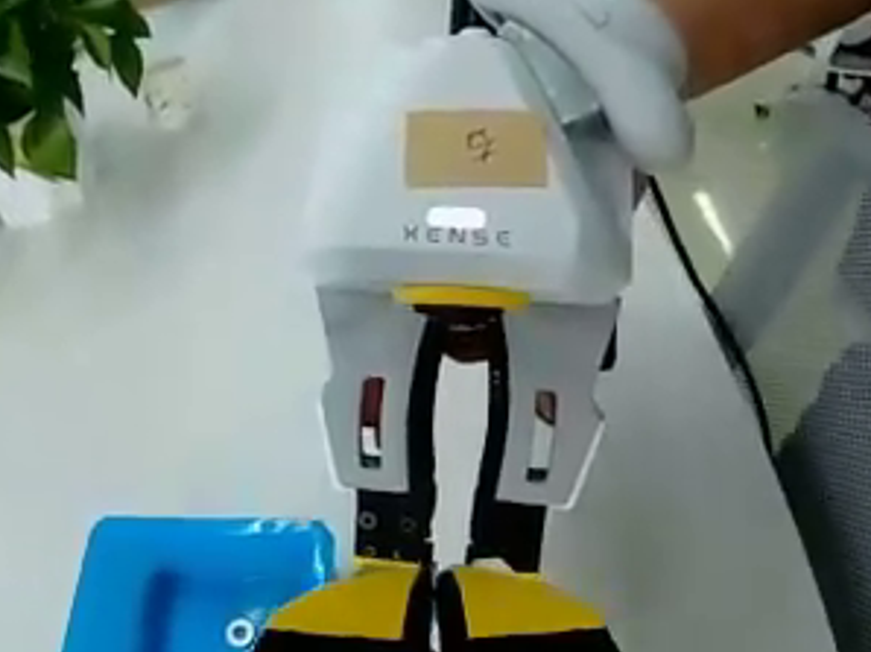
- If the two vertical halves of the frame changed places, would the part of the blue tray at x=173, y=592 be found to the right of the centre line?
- Yes.
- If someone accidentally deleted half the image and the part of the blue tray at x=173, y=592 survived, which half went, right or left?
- Right.
